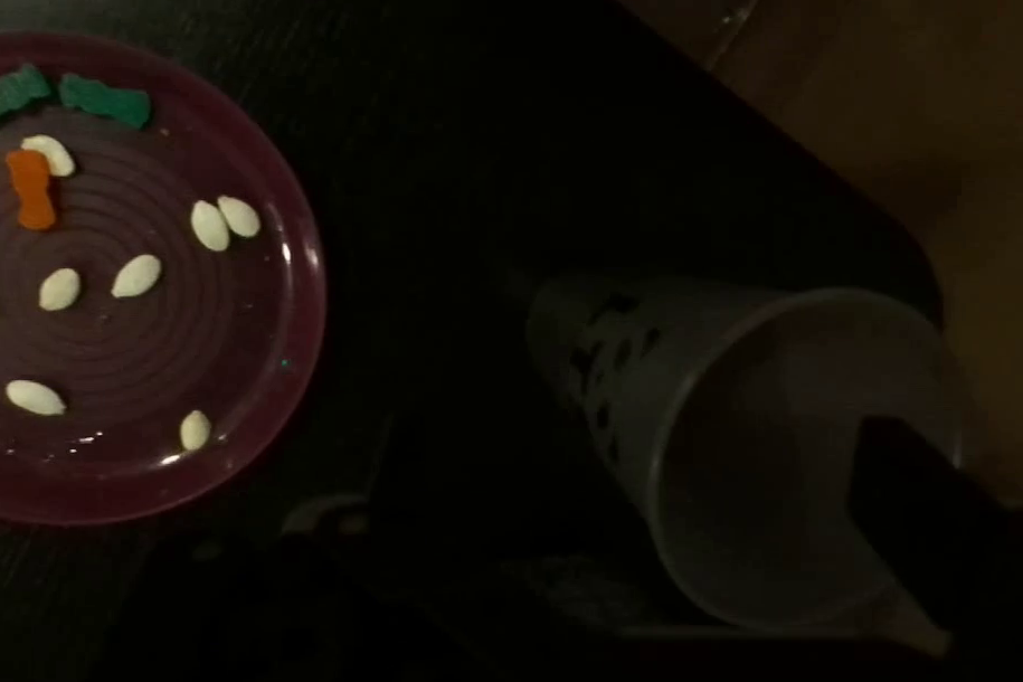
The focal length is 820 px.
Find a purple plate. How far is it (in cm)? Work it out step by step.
Position in the image: (202, 344)
Endpoints: (49, 34), (49, 522)
Span in pixels = 522 - 34 = 488 px
Real span: about 18.6 cm
Distance from the camera = focal length * real span / span in pixels = 820 * 18.6 / 488 = 31.3 cm
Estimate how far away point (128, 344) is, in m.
0.33
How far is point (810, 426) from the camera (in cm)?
27.7
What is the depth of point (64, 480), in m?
0.34
